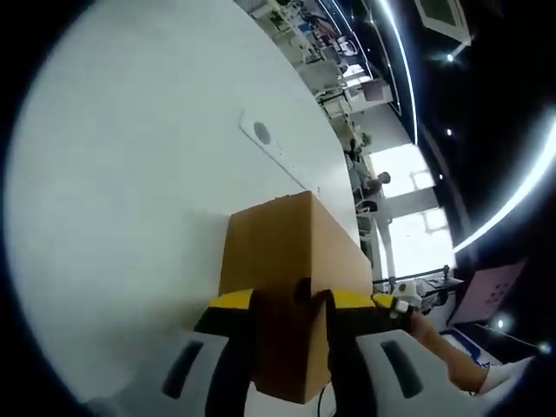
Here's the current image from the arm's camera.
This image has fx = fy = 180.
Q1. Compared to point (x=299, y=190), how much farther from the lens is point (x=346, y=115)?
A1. 9.4 ft

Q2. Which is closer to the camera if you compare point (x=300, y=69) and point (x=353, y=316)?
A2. point (x=353, y=316)

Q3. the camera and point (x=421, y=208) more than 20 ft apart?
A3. nope

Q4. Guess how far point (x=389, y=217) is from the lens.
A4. 15.4 ft

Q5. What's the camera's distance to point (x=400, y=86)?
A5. 12.3 ft

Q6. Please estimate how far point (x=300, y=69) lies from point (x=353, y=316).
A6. 7.6 ft

